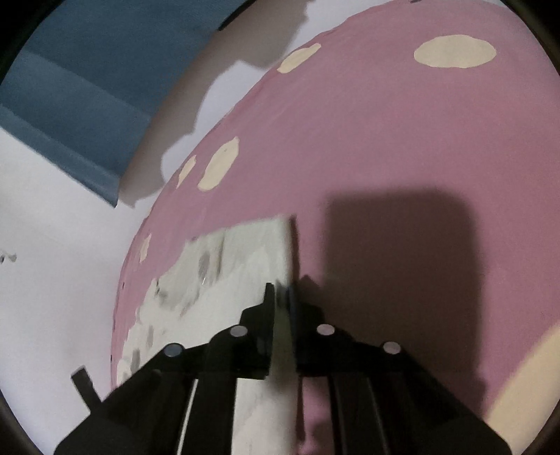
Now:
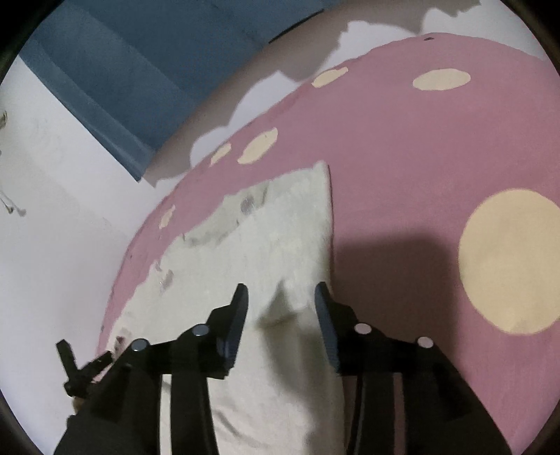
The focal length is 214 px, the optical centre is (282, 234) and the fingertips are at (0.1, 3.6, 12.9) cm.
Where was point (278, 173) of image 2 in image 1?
[237, 216]
